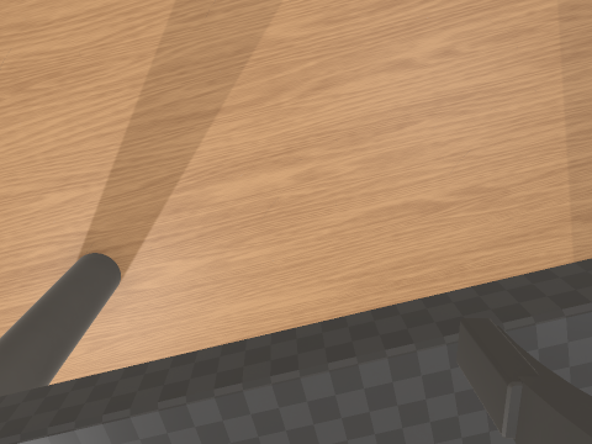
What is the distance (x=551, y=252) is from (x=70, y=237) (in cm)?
93.7

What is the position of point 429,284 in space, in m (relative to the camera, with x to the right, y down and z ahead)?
(0.270, 0.126, 0.972)

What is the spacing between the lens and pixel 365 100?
85.3 cm

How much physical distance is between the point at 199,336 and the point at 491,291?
88.8 centimetres

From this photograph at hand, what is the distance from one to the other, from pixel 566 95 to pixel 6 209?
103.9 cm

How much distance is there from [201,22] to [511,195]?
64.3cm

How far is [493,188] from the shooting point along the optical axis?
0.913 m

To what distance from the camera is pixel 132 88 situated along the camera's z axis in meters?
0.831

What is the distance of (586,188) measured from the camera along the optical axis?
920 millimetres

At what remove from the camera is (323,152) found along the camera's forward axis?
2.885 ft

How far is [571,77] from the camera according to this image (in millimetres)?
854

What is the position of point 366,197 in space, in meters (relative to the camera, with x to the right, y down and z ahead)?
(0.134, -0.045, 0.910)

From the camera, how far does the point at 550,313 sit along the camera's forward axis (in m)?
0.151

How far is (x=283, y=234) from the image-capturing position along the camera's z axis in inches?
36.50

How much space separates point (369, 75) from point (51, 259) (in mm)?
687

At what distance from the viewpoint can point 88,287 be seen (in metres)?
0.811

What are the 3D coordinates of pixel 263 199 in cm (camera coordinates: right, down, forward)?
(-6.1, -4.3, 90.3)

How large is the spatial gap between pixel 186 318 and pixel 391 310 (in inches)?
33.76
